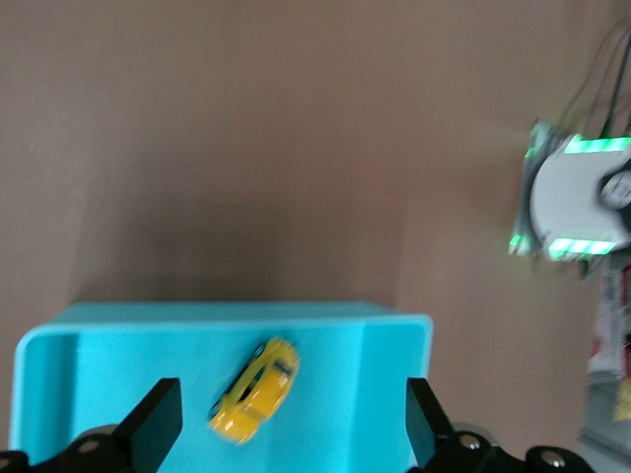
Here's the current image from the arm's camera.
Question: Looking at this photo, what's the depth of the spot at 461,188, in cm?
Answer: 50.4

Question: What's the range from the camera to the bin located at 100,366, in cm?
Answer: 32.9

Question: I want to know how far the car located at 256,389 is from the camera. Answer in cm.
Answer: 34.5

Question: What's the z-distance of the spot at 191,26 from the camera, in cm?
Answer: 34.0

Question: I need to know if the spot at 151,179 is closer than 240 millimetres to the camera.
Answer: nope

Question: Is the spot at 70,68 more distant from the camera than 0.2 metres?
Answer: yep

